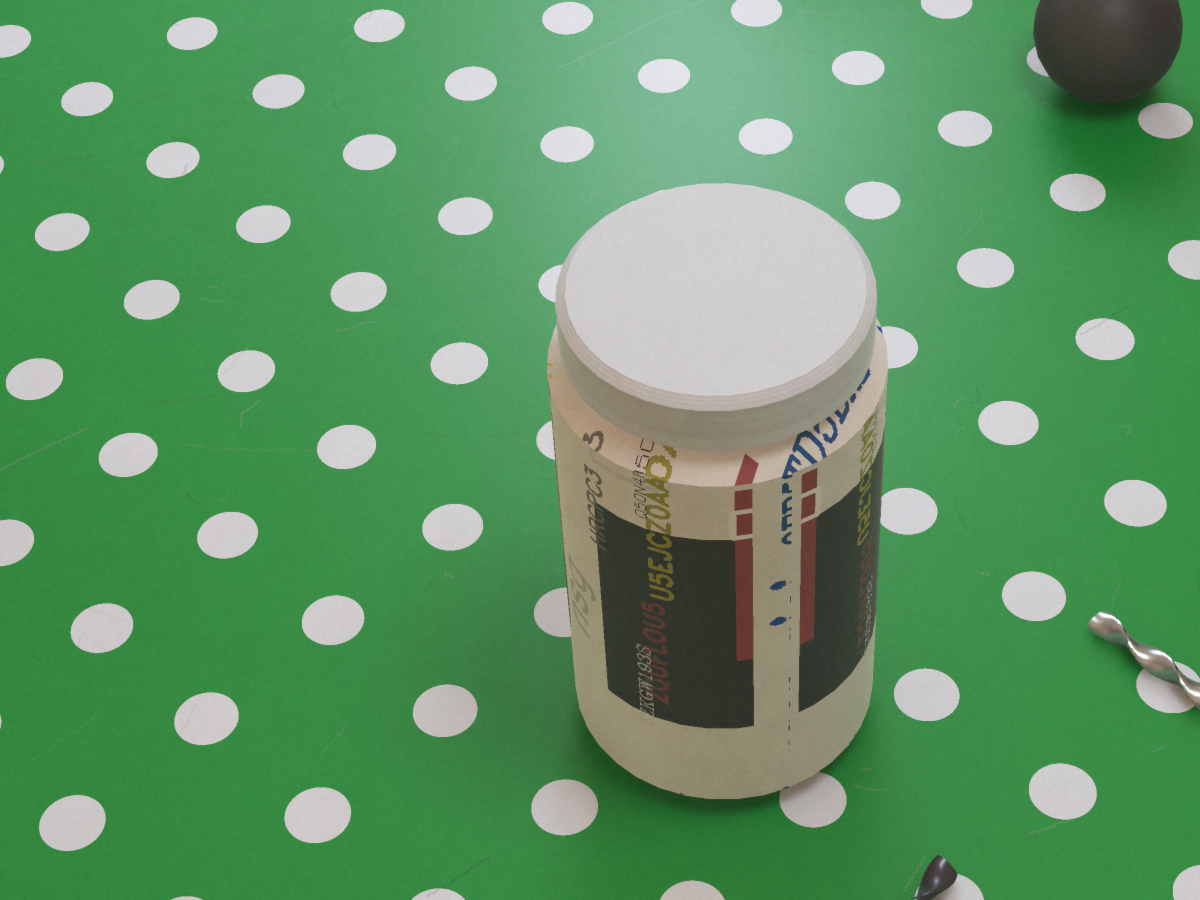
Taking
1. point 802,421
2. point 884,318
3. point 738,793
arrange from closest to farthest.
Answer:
1. point 802,421
2. point 738,793
3. point 884,318

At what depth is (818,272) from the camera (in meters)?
0.504

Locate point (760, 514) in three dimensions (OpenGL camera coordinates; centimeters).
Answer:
(3.1, -1.2, -50.3)

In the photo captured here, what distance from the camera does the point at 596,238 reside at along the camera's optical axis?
513 mm

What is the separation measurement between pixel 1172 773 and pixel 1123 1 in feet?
0.732

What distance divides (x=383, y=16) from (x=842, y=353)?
0.315 meters

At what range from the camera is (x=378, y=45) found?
758 mm

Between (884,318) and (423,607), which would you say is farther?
(884,318)

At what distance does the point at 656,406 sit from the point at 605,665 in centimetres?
8.8

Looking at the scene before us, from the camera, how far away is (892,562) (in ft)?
2.040

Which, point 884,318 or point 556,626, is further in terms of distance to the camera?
point 884,318

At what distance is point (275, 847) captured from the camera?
1.892ft

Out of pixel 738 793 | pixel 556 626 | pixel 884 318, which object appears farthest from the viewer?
pixel 884 318

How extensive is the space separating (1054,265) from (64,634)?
0.879ft

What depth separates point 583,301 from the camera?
1.645ft

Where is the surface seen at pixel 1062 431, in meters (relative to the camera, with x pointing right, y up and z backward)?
(0.113, 0.005, -0.647)

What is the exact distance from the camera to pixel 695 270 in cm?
50.6

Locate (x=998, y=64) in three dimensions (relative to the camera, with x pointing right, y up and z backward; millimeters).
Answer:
(111, 108, -739)

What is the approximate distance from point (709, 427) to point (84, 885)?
0.185 metres

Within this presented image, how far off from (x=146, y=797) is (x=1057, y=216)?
284 millimetres

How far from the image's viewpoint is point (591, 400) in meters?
0.499

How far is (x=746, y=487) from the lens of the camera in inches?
19.53
